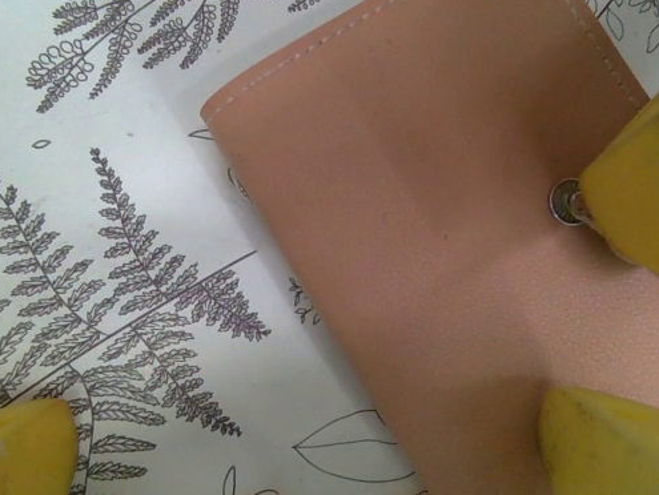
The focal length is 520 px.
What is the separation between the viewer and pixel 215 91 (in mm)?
103

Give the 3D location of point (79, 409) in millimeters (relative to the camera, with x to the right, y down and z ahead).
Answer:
(-47, 30, 95)

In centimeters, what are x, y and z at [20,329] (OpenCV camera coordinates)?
(-5.8, 1.5, 9.4)

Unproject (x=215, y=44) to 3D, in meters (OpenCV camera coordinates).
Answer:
(-0.024, -0.042, 0.104)

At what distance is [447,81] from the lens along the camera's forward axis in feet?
0.320

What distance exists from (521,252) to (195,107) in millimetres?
69

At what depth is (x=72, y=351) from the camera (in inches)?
3.75

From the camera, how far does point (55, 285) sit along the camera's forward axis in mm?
96

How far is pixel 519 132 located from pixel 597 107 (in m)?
0.016

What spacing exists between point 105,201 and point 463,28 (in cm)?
7.7

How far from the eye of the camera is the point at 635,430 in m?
0.077

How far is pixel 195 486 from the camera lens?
97mm

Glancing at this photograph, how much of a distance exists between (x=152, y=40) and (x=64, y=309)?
0.184 ft

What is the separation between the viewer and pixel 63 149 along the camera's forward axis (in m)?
0.097

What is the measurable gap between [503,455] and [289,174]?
0.065 m

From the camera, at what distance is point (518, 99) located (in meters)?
0.099

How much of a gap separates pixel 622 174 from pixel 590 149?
0.106 ft

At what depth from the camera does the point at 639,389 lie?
3.98 inches
